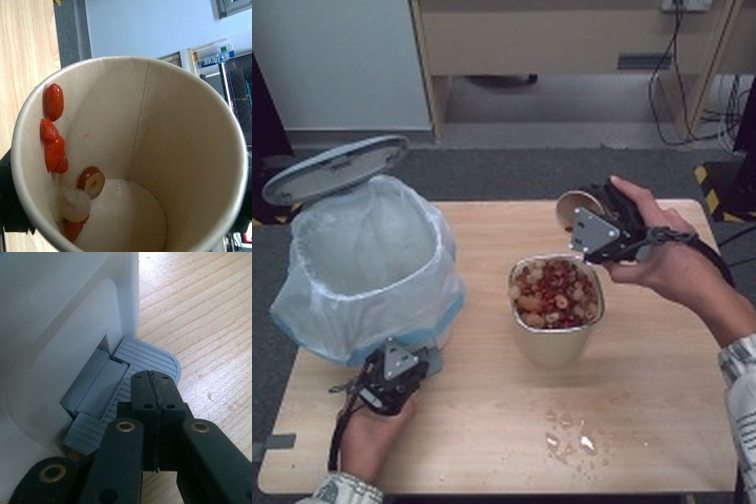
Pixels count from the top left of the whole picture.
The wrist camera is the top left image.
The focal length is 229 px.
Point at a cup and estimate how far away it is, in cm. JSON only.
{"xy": [170, 130], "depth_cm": 11.0}
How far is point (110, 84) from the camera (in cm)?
10.7
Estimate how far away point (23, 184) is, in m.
0.07
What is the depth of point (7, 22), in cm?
37.8
